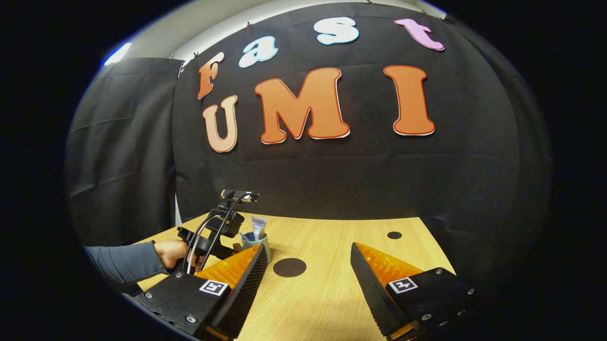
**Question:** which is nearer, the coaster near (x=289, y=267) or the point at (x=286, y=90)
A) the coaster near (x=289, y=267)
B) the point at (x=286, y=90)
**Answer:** A)

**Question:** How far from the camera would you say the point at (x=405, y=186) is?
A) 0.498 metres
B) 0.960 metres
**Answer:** A)

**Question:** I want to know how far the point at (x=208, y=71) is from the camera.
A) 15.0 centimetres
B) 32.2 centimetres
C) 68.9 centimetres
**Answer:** C)

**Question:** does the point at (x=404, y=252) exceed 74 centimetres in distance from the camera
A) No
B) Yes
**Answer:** A)

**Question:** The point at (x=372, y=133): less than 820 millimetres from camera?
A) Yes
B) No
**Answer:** A)

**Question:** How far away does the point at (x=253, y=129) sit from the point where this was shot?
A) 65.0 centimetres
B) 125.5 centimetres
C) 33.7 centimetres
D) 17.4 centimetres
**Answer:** A)

